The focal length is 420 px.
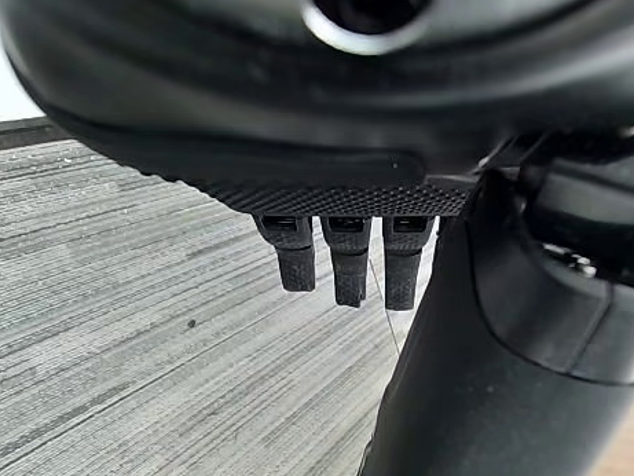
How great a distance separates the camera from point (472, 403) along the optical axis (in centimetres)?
5.8

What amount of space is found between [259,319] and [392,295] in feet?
2.17

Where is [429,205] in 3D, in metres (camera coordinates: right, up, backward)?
(0.022, 0.006, -0.082)

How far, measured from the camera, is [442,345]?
6.2cm

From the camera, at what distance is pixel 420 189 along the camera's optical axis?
77mm

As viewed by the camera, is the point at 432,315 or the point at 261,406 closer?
the point at 432,315

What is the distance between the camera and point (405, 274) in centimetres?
15.7

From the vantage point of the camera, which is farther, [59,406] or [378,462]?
[59,406]

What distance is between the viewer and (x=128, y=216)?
2.225 feet

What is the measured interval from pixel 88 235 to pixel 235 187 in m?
0.63

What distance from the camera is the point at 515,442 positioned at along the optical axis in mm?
57

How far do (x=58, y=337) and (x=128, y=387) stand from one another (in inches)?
4.49

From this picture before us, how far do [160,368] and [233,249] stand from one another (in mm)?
231

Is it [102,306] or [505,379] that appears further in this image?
[102,306]

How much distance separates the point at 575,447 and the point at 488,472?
0.045 feet

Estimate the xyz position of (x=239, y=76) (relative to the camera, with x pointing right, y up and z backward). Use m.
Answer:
(-0.008, 0.018, -0.052)

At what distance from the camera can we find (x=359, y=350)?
99.6 centimetres

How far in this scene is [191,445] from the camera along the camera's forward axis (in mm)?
684

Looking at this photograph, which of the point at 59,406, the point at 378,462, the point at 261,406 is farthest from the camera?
the point at 261,406

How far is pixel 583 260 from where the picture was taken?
56 mm

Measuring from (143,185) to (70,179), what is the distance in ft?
0.30

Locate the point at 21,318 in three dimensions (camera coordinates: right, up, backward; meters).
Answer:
(-0.360, -0.103, -0.576)

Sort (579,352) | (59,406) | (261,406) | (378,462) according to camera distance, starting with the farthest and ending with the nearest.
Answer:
(261,406), (59,406), (378,462), (579,352)
